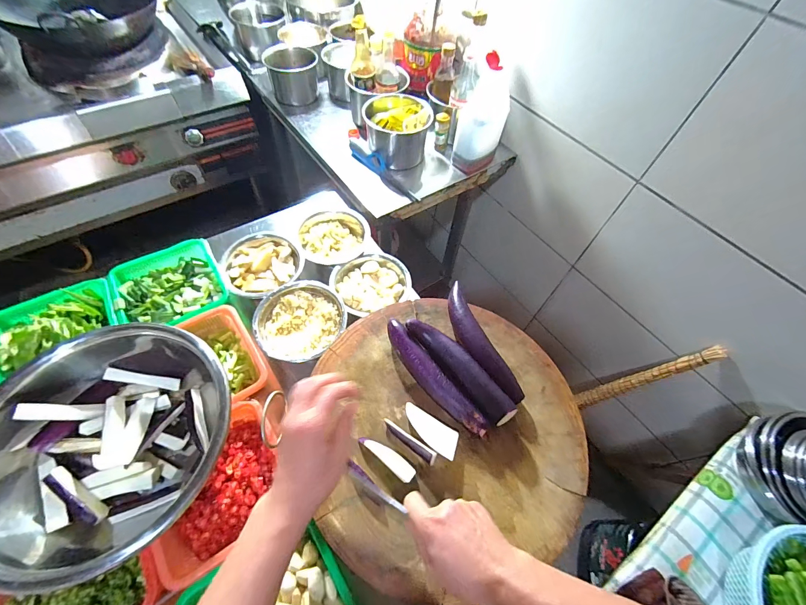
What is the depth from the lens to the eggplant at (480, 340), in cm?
55.1
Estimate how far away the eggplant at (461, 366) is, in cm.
52.5
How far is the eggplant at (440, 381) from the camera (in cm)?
51.8
